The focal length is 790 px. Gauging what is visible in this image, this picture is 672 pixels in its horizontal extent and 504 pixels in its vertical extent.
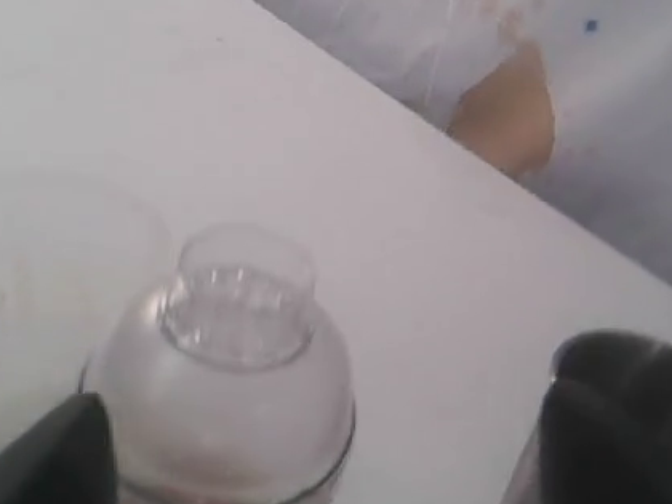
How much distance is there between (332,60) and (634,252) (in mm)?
340

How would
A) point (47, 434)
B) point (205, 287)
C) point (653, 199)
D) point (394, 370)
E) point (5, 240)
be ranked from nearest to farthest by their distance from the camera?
point (47, 434)
point (205, 287)
point (5, 240)
point (394, 370)
point (653, 199)

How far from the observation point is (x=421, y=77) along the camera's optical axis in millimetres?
772

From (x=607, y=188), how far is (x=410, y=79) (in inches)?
8.75

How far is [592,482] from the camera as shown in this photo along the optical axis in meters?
0.10

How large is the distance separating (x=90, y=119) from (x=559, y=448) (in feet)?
1.83

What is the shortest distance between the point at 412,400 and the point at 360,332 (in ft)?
0.19

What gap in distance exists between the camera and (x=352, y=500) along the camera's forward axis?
389mm

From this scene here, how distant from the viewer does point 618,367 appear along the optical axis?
1.188ft

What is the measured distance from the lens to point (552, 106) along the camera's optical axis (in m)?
0.69

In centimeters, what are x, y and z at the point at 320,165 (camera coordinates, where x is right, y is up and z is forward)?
(-1.3, 7.0, 63.4)

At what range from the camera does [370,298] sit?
0.52 meters

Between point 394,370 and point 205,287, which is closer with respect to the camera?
point 205,287

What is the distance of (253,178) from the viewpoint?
597 mm

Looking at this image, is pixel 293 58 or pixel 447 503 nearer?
pixel 447 503

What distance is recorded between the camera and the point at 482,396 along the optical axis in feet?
1.54

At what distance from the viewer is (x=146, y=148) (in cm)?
59.1

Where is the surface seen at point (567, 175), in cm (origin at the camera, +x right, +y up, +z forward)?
(20.2, 6.8, 69.7)

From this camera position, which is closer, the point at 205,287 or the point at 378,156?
the point at 205,287

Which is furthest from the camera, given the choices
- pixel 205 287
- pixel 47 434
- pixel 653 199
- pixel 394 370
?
pixel 653 199

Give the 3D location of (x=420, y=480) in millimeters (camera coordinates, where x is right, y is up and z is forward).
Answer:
(43, -118, 407)

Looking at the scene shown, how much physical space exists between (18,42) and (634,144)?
52.2 centimetres

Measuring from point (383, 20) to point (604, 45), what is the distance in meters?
0.23
